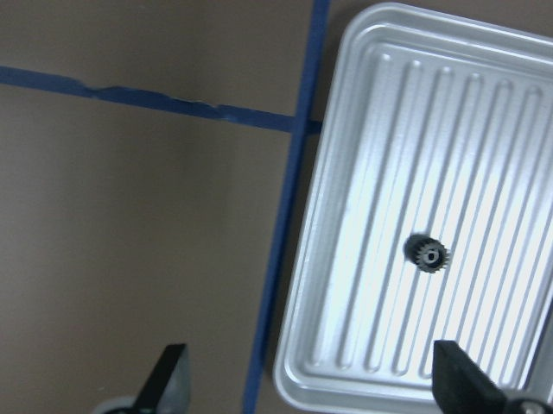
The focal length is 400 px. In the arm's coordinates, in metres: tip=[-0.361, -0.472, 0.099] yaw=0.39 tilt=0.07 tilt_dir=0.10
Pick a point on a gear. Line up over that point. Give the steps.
Gear: at (425, 250)
Spot straight below the gripper: (286, 278)
Offset right in the picture: about 0.088 m
Offset up in the picture: about 0.019 m
Picture right, in the arm's axes = (cos(yaw), sin(yaw)) = (cos(0.39), sin(0.39)) = (0.925, 0.380)
Picture up, in the arm's axes = (-sin(yaw), cos(yaw)) = (-0.380, 0.925)
Move = offset right * picture right + offset up * picture up = 0.088 * (0.925, 0.380) + 0.019 * (-0.380, 0.925) = (0.074, 0.051) m
New position = tip + move = (-0.361, -0.472) + (0.074, 0.051) = (-0.287, -0.421) m
Distance to move = sqrt(0.074^2 + 0.051^2) = 0.090 m
Already lined up (within 0.02 m)? 0.090 >= 0.02, so no
